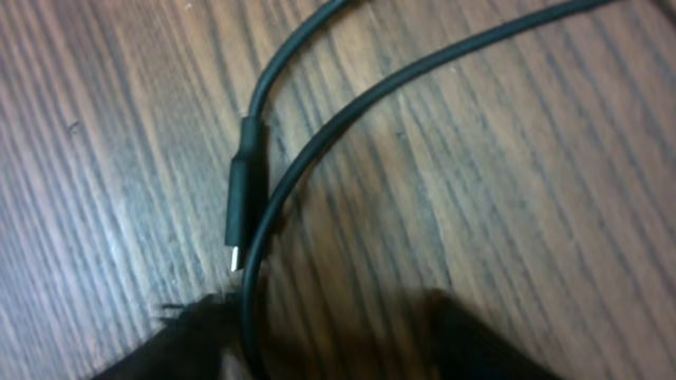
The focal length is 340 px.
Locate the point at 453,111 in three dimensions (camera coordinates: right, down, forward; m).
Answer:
(0.034, -0.022, 0.098)

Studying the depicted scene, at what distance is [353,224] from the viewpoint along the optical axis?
0.099m

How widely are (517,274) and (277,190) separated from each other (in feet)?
0.239

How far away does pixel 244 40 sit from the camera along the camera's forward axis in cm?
9.9

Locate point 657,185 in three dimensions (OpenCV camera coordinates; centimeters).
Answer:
(9.2, -0.1, 9.7)

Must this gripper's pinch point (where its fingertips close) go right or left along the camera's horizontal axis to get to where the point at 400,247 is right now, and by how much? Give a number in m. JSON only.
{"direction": "right", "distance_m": 0.019}

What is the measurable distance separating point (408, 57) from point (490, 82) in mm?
25

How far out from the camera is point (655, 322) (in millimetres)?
98

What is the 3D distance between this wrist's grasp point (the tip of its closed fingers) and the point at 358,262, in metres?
0.016

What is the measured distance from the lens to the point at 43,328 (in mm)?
102

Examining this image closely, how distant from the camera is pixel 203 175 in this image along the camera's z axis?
10.0cm

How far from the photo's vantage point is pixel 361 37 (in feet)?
0.323

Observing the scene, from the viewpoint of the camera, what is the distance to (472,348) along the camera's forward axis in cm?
6.8

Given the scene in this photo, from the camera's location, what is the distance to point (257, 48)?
0.099 meters

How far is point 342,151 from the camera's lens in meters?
0.099

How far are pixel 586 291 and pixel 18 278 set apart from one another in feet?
0.551

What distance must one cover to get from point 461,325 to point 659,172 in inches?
3.01

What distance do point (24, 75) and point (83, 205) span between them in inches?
1.67

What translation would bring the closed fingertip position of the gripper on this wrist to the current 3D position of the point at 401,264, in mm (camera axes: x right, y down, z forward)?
(20, -13, 4)

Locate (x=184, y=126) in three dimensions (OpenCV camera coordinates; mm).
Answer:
(-44, -18, 100)

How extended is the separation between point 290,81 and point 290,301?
0.064 metres
